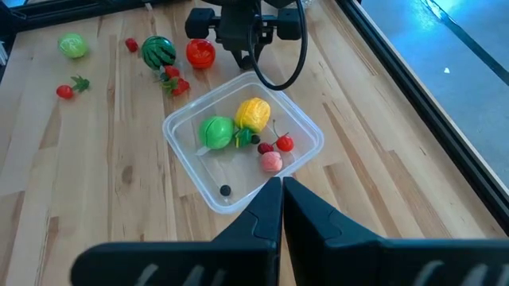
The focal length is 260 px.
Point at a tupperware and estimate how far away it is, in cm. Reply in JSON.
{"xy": [191, 151], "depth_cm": 40.8}
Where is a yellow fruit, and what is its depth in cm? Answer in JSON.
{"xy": [252, 114], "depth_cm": 39.1}
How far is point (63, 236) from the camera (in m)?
0.35
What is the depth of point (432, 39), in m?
1.61
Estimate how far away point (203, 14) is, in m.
0.41
